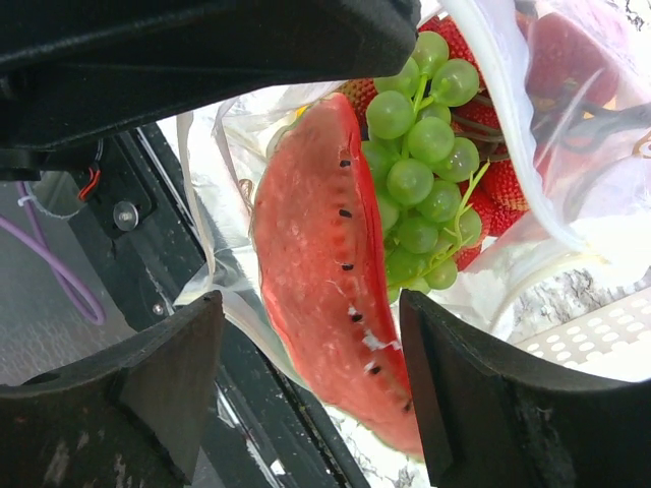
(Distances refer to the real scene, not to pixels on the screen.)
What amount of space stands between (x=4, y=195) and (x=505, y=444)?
56.1cm

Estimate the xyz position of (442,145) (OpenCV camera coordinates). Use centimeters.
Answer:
(4.5, -4.0, 15.6)

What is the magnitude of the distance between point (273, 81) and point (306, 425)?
1.236 ft

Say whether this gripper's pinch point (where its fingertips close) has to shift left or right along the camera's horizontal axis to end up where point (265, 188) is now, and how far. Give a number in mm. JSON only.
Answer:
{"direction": "left", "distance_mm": 20}

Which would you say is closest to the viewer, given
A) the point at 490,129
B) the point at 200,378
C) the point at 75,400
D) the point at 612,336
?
the point at 75,400

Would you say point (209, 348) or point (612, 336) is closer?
point (209, 348)

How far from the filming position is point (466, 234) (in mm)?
181

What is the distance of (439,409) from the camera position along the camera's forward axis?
0.323 ft

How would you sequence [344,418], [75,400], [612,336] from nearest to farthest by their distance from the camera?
1. [75,400]
2. [612,336]
3. [344,418]

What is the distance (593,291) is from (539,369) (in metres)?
0.276

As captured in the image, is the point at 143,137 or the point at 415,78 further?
the point at 143,137

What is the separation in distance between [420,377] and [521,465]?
55mm

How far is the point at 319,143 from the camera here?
152mm

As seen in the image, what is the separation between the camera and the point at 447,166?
16.6 cm

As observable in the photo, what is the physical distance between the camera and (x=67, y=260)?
0.439 metres

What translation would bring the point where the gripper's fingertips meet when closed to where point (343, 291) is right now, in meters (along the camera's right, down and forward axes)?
(0.012, -0.002, 0.006)

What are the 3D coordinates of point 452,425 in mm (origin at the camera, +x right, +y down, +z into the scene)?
(28, 41, 90)

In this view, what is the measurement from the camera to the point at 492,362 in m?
0.079

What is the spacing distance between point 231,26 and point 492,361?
78mm

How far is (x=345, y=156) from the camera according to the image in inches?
5.85

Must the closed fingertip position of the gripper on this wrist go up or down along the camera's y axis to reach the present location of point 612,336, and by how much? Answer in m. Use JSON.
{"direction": "down", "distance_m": 0.038}

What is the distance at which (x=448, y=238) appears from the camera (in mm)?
179

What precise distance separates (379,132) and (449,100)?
0.033 metres

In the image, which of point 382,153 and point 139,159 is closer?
point 382,153

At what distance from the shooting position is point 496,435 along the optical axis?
6.7cm

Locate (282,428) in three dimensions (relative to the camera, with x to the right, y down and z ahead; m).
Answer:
(-0.047, 0.183, 0.400)

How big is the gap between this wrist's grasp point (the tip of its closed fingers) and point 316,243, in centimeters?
2.3
